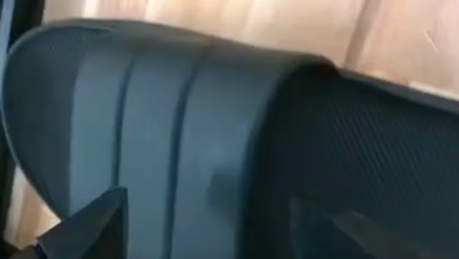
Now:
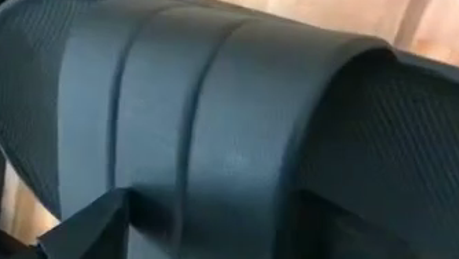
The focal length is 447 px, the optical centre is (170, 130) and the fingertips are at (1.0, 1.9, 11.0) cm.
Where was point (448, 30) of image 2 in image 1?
[383, 56]
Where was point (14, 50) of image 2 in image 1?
[32, 74]
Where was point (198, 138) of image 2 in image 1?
[185, 140]
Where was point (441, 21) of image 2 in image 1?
[378, 49]
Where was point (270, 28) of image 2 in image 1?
[237, 48]
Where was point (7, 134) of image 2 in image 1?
[23, 147]
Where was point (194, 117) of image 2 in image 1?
[182, 122]
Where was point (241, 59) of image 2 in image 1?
[220, 70]
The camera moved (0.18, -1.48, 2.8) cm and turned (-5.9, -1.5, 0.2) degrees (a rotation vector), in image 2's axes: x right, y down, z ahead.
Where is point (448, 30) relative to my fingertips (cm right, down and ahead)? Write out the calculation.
Same point in image 1: (383, 56)
Lens distortion: small
With the camera's turn undone = (383, 56) rotated by (5.9, 1.5, -0.2) degrees = (402, 6)
Disparity in x = 402 - 448 = -46 px
Pixels from centre = 402 - 170 = 232 px
Depth = (focal length × move right - pixels from centre × move ahead) / disparity = (447 × 0.18 - 232 × 2.8) / (-46) = (80.46 - 649.6) / (-46) = -569.14 / (-46) = 12.4 cm
Right of the camera = (x - centre x) × depth / focal length = (448 - 170) × 12.4 / 447 = 7.7 cm
Down from the camera = (y - centre y) × depth / focal length = (30 - 130) × 12.4 / 447 = -2.8 cm
Offset = (right, down, depth) - fingertips = (7.7, -2.8, 12.4) - (1.0, 1.9, 11.0) = (6.7, -4.7, 1.4) cm
If I closed now, would that point be between the fingertips? no
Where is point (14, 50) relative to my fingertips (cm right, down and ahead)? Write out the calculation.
Same point in image 1: (32, 74)
Lens distortion: small
With the camera's turn undone = (32, 74) rotated by (5.9, 1.5, -0.2) degrees = (42, 28)
Disparity in x = 42 - 14 = 28 px
Pixels from centre = 42 - 170 = -128 px
Depth = (focal length × move right - pixels from centre × move ahead) / disparity = (447 × 0.18 - (-128) × 2.8) / 28 = (80.46 - (-358.4)) / 28 = 438.86 / 28 = 15.7 cm
Right of the camera = (x - centre x) × depth / focal length = (14 - 170) × 15.7 / 447 = -5.5 cm
Down from the camera = (y - centre y) × depth / focal length = (50 - 130) × 15.7 / 447 = -2.8 cm
Offset = (right, down, depth) - fingertips = (-5.5, -2.8, 15.7) - (1.0, 1.9, 11.0) = (-6.5, -4.7, 4.7) cm
If I closed now, would that point be between the fingertips? no
